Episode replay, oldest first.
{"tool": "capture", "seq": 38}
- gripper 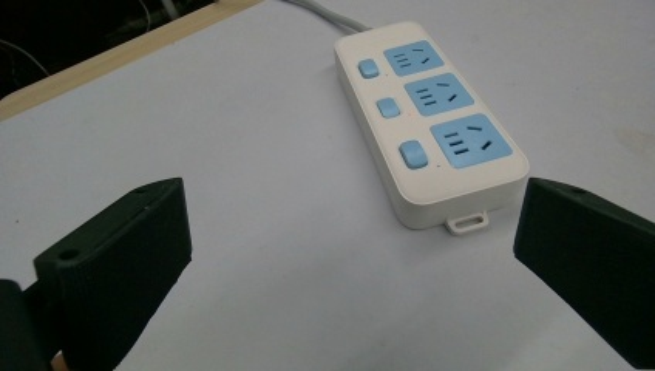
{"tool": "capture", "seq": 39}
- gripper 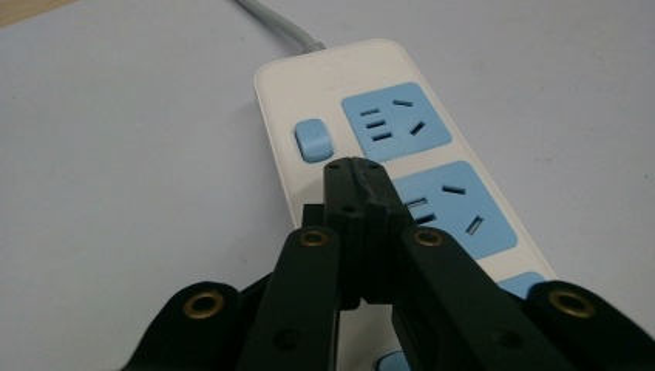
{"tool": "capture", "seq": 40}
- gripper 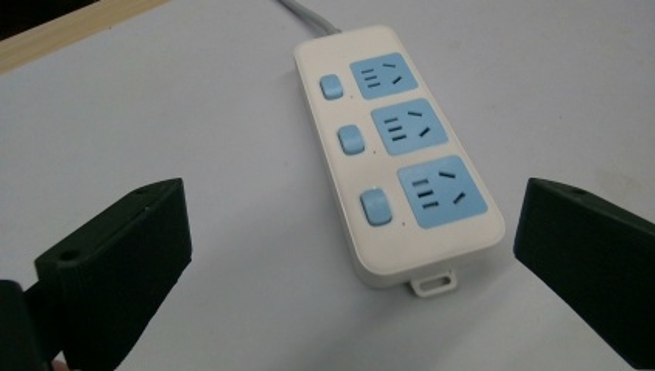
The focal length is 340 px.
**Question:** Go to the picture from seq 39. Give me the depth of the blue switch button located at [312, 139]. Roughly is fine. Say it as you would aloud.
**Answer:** twelve centimetres

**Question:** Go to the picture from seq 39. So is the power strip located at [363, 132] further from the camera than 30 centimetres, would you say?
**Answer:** no

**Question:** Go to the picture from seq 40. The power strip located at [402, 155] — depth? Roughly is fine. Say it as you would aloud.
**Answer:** eighteen centimetres

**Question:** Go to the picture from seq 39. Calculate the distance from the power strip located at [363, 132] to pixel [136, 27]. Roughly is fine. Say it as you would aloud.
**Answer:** eighteen centimetres

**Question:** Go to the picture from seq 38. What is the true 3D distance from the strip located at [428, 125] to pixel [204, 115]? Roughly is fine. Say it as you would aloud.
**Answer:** eighteen centimetres

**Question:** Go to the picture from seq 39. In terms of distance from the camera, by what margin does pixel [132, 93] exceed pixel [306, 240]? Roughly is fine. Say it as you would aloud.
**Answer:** eleven centimetres

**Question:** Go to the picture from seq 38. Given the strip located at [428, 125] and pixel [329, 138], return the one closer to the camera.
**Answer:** the strip located at [428, 125]

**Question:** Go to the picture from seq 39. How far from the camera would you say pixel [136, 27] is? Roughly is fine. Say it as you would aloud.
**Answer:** twenty-one centimetres

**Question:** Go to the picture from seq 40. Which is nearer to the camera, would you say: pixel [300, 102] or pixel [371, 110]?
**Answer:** pixel [371, 110]

